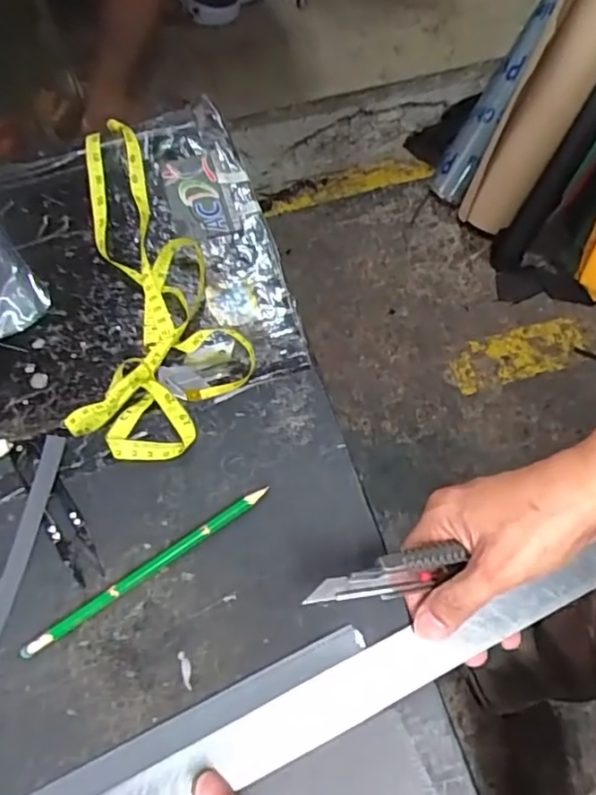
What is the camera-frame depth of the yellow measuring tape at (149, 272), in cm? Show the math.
Edges: (136, 136), (111, 455)
Real size across the line of sight ≈ 25.1 cm
Size in pixels = √((136 - 111)² + (455 - 136)²) = 320 px
Focal length ≈ 610 px
Depth = focal length · real size / size in pixels = 610 · 25.1 / 320 = 47.8 cm
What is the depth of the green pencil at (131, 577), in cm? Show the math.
Edges: (20, 657), (268, 486)
Real size across the line of sight ≈ 18.2 cm
Size in pixels = √((268 - 20)² + (657 - 486)²) = 301 px
Depth = focal length · real size / size in pixels = 610 · 18.2 / 301 = 36.9 cm
